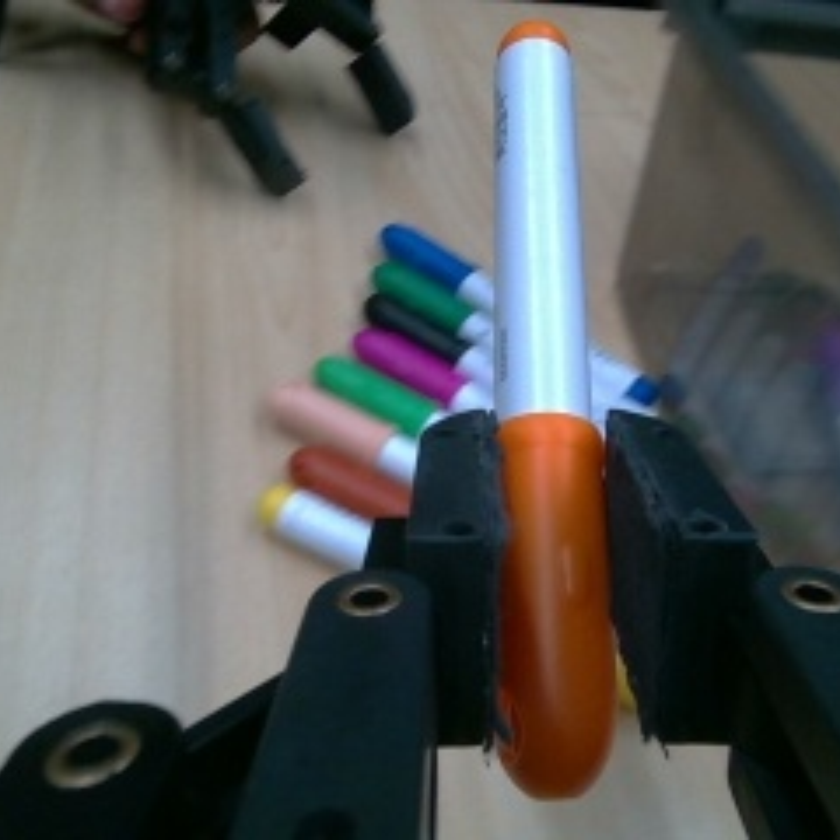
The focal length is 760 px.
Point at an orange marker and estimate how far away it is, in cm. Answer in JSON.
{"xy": [554, 677], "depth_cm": 9.0}
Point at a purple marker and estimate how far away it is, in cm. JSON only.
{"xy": [390, 355], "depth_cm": 27.7}
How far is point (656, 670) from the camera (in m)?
0.08
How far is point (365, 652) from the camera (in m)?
0.06
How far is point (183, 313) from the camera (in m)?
0.29
